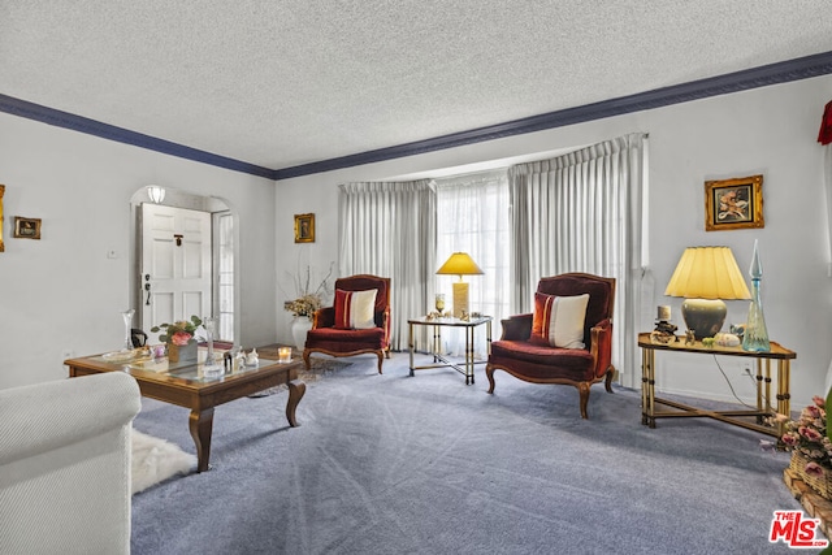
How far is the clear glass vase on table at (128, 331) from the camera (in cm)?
300.2
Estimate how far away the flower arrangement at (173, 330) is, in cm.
276.0
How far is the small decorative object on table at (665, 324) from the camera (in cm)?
287.0
